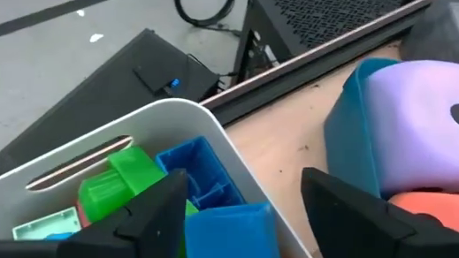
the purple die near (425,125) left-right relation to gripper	Right
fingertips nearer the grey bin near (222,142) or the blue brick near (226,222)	The blue brick
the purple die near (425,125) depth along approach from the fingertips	5.0 centimeters
